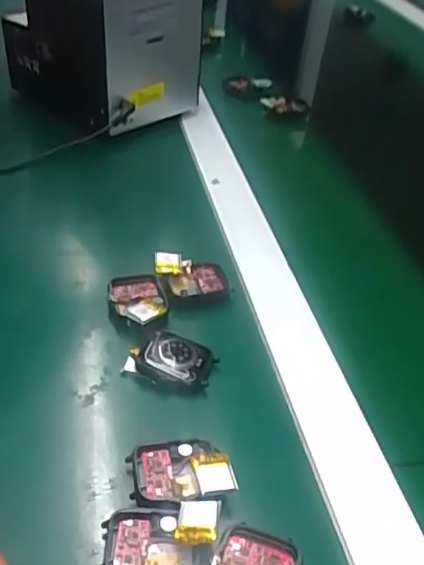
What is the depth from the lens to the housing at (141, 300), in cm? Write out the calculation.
Edges: (107, 300), (167, 300)
Actual size parallel to the image plane ≈ 4.0 cm
Size in the image = 167 - 107 = 60 px
Focal length ≈ 590 px
Distance = focal length × actual size / size in the image = 590 × 4.0 / 60 = 39.3 cm
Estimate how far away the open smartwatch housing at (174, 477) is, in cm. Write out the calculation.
Edges: (131, 495), (236, 477)
Actual size parallel to the image plane ≈ 5.4 cm
Size in the image = √((236 - 131)² + (495 - 477)²) = 107 px
Distance = focal length × actual size / size in the image = 590 × 5.4 / 107 = 29.8 cm
